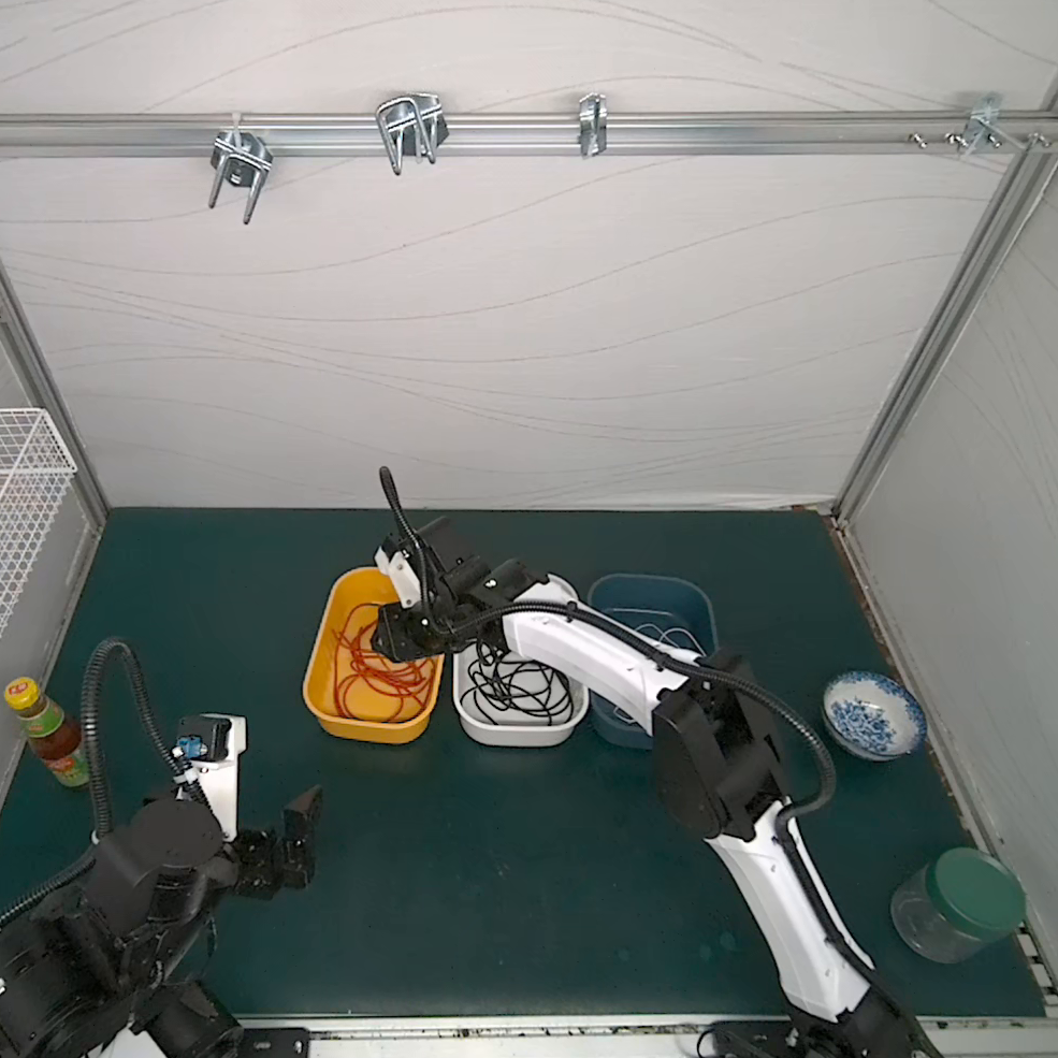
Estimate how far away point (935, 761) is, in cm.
97.1
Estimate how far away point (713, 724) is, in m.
0.65
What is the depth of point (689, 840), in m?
0.62
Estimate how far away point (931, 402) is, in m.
1.09
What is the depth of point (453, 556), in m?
0.79
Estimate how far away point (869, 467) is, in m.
1.19
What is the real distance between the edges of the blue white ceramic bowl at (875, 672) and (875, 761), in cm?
10.9
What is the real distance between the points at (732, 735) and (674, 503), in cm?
70.4
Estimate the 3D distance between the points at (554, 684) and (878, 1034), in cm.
39.1
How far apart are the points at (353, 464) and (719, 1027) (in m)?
0.85
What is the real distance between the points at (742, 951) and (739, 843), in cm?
28.9
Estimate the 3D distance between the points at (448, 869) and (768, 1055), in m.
0.36
